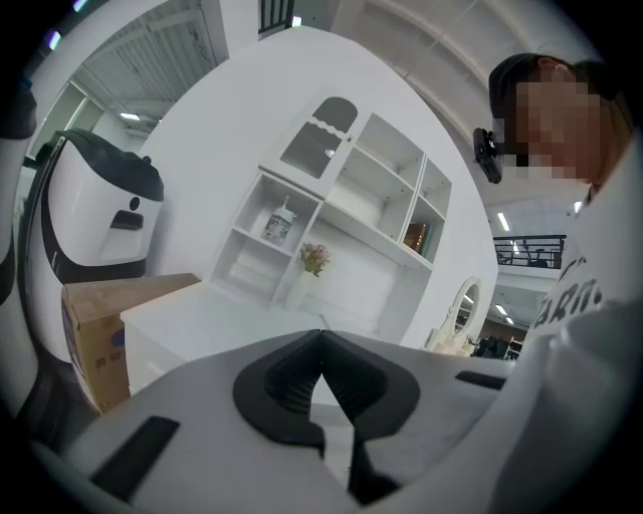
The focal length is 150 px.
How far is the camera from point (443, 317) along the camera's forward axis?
1.126 meters

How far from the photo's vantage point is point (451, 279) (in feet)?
3.672

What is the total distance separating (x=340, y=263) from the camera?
864 millimetres

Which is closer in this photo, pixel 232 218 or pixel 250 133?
pixel 232 218

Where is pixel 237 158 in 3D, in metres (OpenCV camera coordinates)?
(-0.468, -0.569, 0.716)

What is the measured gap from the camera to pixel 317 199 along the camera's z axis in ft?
1.917

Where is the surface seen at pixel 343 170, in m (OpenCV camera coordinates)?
(0.136, -0.513, 0.814)

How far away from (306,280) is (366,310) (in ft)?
1.563

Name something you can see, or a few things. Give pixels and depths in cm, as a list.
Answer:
- vase [299, 290]: 69.5 cm

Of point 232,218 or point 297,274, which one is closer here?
point 232,218

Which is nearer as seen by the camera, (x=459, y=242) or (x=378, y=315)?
(x=378, y=315)

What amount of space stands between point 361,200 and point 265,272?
0.701 meters

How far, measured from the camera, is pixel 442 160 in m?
1.068

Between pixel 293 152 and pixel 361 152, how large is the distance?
1.045 feet

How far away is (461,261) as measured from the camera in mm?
1150

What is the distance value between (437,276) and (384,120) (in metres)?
1.185

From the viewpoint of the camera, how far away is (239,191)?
733 millimetres

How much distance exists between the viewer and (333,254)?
0.853 metres
